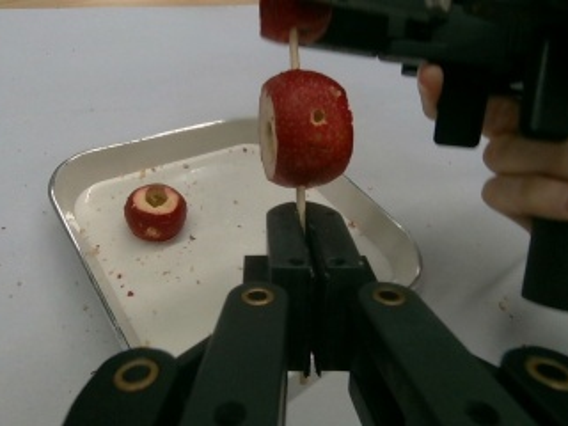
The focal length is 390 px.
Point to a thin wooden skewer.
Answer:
(300, 201)

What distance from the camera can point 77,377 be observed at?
13.9cm

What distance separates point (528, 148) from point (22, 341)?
20.0cm

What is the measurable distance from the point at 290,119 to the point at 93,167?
155mm

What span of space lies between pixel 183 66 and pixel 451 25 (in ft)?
0.787

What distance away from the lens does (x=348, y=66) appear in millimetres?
405

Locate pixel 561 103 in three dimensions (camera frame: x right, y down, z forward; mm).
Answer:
(80, -32, 116)

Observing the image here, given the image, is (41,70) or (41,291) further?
(41,70)

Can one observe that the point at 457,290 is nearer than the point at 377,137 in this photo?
Yes

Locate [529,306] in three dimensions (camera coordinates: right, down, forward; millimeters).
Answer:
(137, 52, 222)

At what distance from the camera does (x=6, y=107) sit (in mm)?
235

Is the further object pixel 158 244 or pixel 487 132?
pixel 158 244

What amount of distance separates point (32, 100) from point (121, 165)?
3.84 inches

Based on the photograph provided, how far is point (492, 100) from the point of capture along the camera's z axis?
0.157 meters

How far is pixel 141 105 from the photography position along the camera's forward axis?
0.884 feet

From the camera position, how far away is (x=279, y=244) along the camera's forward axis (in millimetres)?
86

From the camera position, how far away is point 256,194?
0.749ft

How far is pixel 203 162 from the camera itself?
0.238m

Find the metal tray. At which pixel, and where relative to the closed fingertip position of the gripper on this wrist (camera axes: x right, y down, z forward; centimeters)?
[87, 167], offset (-10.7, -3.1, 8.4)
